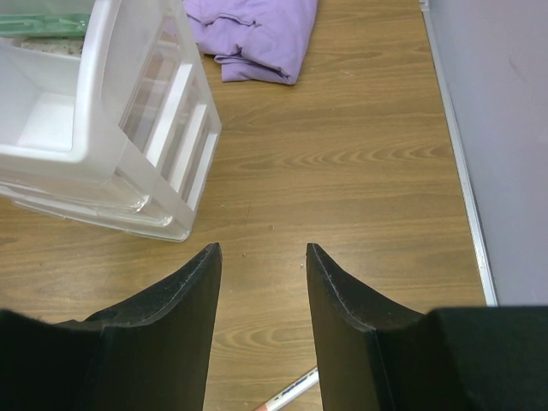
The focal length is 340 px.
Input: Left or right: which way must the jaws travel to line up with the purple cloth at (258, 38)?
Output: left
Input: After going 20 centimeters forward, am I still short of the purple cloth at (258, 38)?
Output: yes
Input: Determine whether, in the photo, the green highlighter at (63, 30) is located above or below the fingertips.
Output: above
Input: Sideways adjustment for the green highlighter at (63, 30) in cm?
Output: left by 13.4 centimeters
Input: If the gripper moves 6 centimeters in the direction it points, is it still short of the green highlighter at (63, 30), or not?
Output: yes
